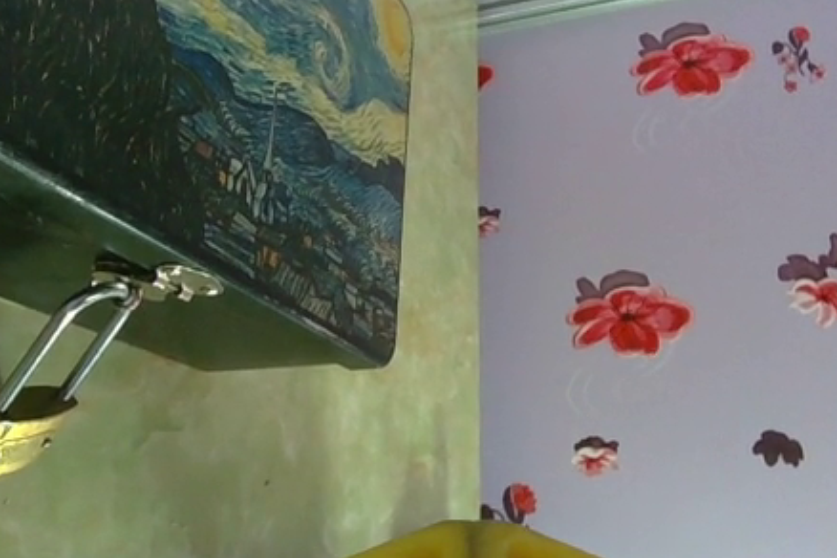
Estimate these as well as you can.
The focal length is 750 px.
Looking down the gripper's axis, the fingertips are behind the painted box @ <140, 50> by 0.12 meters.
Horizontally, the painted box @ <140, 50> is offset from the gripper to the left.
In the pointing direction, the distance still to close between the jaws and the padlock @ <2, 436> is 0.09 meters.
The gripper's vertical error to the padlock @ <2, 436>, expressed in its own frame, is 0.07 meters down.
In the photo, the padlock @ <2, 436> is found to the left of the gripper.
